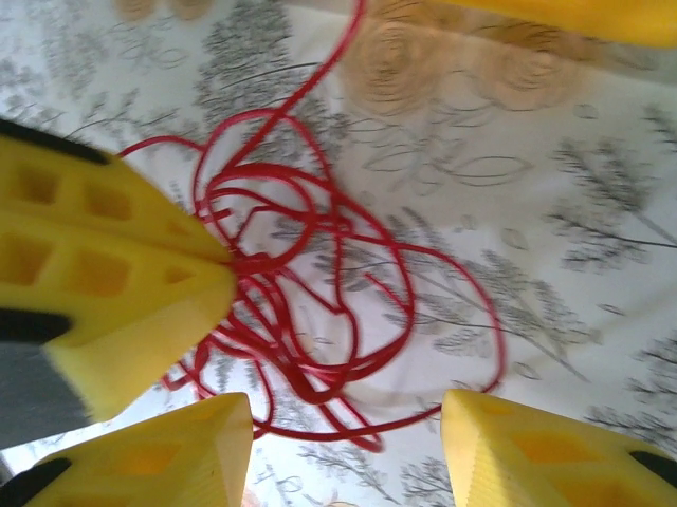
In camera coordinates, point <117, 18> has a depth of 0.204 meters.
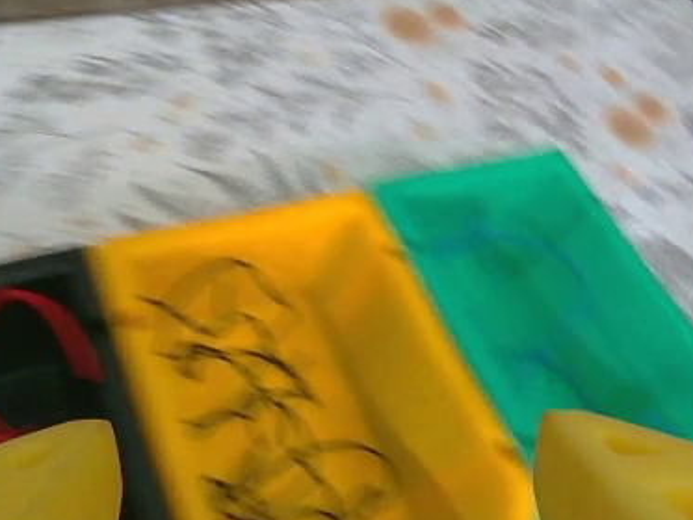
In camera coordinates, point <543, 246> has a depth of 0.377 meters.
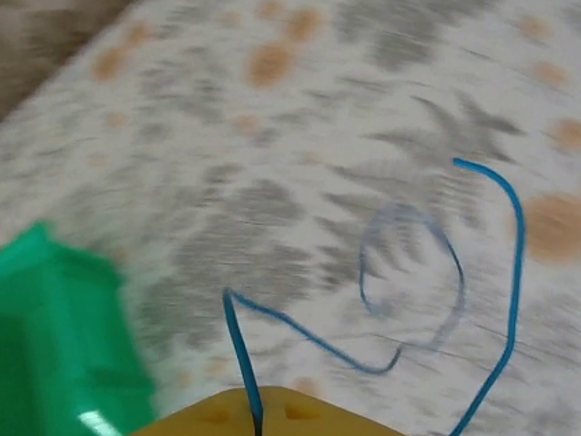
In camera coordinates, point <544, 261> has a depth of 0.307 meters.
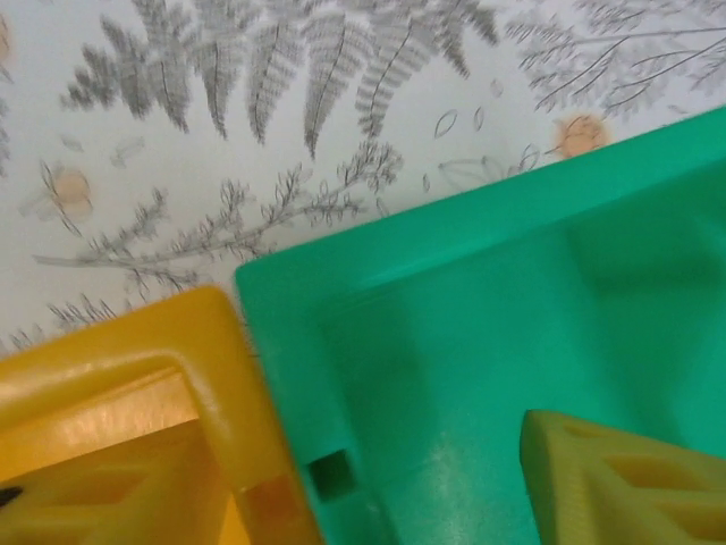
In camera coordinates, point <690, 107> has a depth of 0.181 meters.
